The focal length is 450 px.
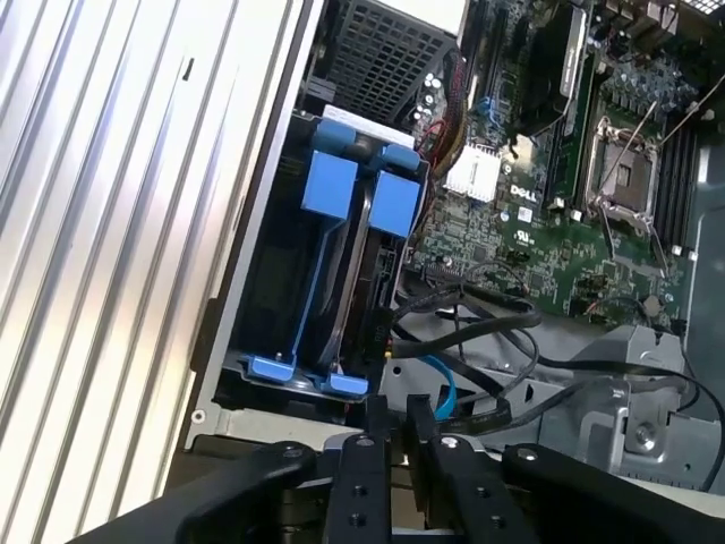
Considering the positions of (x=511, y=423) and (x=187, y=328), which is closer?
(x=511, y=423)

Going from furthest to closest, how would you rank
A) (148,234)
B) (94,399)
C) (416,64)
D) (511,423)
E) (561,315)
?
1. (561,315)
2. (148,234)
3. (94,399)
4. (511,423)
5. (416,64)

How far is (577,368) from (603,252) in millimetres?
132

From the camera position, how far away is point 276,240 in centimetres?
32.8

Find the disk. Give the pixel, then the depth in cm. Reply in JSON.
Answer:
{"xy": [397, 204], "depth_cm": 20.1}

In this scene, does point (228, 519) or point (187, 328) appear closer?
point (228, 519)

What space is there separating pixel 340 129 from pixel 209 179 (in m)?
0.18

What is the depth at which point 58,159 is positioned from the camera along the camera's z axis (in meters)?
0.30

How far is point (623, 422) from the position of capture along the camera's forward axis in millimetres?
223

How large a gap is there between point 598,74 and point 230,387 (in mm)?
413

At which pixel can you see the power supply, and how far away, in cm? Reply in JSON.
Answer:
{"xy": [391, 51], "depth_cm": 22.7}

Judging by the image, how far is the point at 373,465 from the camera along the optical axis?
97 mm

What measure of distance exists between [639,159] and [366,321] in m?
0.37

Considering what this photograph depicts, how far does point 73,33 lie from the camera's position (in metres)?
0.31

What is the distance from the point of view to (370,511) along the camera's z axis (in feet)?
0.26

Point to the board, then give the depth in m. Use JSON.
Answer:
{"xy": [532, 217], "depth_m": 0.383}

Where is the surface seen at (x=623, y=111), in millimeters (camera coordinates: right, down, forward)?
(248, -157, 420)

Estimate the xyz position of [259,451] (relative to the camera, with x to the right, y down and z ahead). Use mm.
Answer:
(-23, 40, 102)

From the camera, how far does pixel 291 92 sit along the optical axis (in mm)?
179

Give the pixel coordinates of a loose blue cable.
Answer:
[448,406]

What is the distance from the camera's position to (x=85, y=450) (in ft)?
0.95
